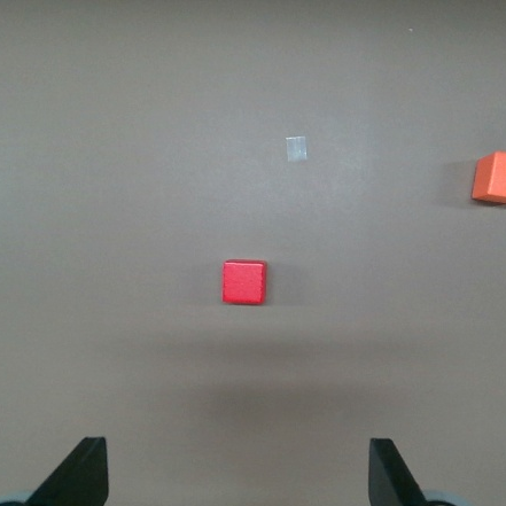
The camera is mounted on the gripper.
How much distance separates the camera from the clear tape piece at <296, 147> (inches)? About 21.8 in from the camera.
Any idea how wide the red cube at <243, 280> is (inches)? Probably around 2.0 in.
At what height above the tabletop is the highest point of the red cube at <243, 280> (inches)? It reaches 1.9 in.
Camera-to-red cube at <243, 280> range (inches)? 20.7 in, roughly.
